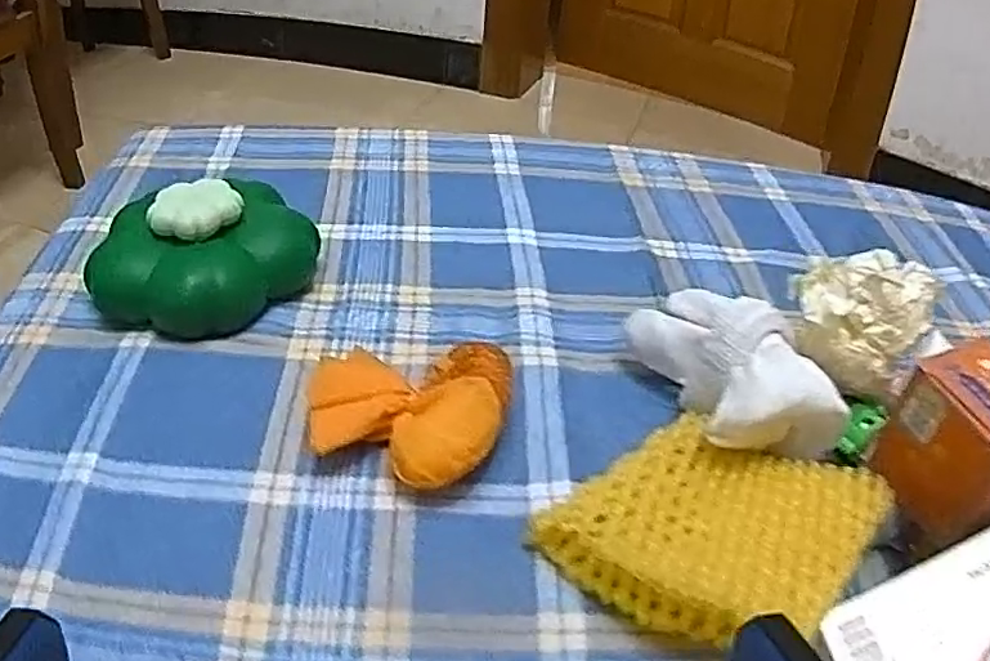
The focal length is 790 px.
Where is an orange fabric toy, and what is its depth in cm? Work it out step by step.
Position in the image: (444, 424)
Opposite edges: (308, 416), (504, 416)
Size in pixels = 504 − 308 = 196 px
Actual size ≈ 6.1 cm
Depth = focal length × actual size ÷ size in pixels = 790 × 6.1 ÷ 196 = 24.6 cm
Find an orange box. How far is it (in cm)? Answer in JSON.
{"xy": [966, 447], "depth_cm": 18.0}
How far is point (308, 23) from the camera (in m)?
1.983
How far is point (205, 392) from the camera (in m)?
0.275
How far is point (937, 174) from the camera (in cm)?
148.8
